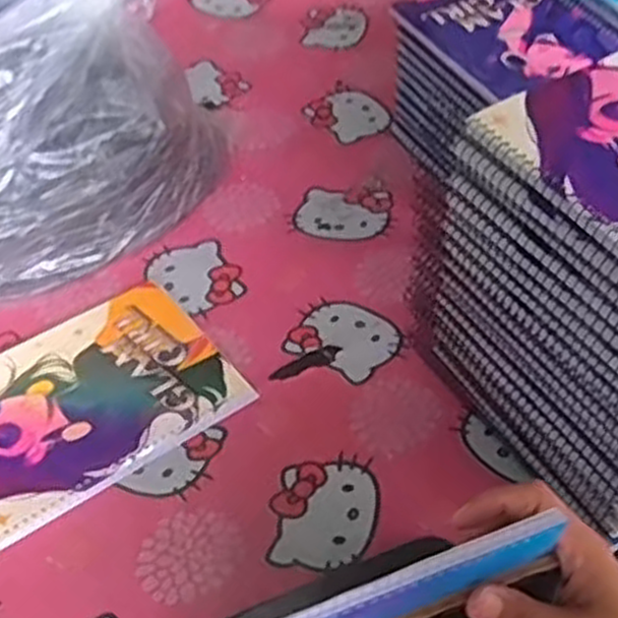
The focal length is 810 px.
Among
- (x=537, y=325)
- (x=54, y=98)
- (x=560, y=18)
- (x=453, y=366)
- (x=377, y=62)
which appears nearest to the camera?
(x=537, y=325)

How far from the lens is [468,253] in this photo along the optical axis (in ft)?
1.63

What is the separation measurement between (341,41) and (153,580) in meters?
0.65

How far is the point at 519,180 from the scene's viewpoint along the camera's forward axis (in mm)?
426

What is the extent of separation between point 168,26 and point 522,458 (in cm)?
65.6

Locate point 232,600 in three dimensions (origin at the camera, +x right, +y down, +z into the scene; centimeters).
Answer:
(-4.8, 18.3, 49.9)

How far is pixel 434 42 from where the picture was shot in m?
0.69

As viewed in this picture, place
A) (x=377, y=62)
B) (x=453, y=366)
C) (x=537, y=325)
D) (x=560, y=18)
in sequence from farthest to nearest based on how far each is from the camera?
1. (x=377, y=62)
2. (x=560, y=18)
3. (x=453, y=366)
4. (x=537, y=325)

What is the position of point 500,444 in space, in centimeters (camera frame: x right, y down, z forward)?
(13.7, 9.6, 55.8)

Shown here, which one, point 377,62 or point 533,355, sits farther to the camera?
point 377,62

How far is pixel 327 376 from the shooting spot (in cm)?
61.5

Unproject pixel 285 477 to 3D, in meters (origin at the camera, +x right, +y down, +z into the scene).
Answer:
(-0.016, 0.116, 0.555)

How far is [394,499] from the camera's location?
0.54 meters

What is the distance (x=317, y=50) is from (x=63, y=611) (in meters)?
0.65

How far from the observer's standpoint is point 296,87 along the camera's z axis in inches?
34.77

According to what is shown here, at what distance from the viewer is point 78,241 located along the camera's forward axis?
679 mm

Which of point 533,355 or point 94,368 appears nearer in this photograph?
point 533,355

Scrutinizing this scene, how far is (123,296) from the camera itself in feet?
2.23

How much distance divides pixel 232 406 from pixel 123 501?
0.332ft

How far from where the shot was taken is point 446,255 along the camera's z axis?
1.716ft

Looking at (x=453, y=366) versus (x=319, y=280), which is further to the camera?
(x=319, y=280)

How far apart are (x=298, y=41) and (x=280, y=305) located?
0.40m

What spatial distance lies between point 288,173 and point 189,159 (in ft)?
0.34
